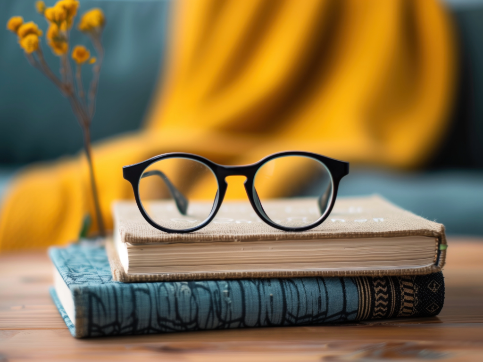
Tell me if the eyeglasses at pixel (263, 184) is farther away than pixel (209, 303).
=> yes
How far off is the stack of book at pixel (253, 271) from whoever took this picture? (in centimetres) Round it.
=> 41 centimetres
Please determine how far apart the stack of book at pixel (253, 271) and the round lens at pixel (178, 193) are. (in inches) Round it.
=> 4 inches
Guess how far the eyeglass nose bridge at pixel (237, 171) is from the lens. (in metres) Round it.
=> 0.42 metres
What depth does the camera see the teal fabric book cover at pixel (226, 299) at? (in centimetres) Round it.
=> 40 centimetres
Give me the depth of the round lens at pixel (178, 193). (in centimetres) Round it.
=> 48 centimetres
